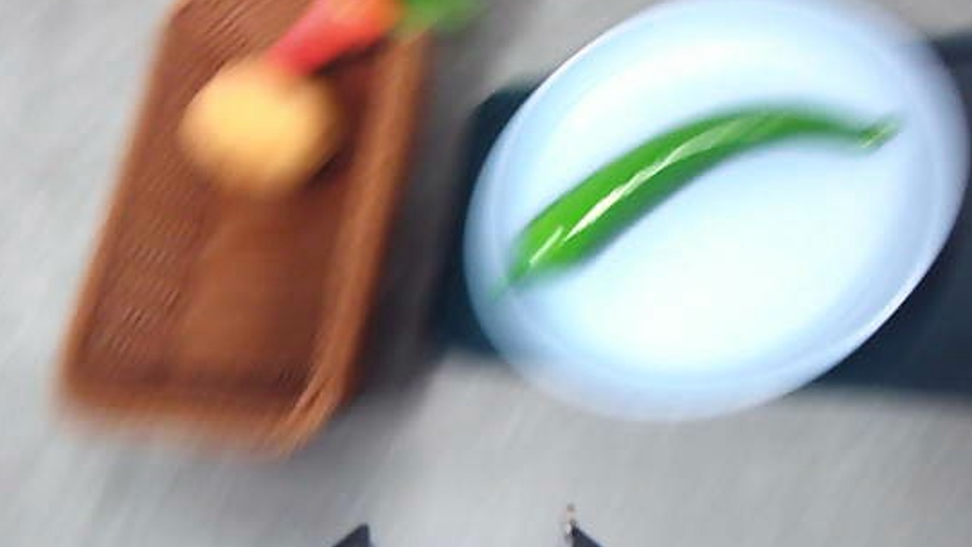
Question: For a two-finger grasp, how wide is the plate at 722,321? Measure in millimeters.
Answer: Something like 222 mm.

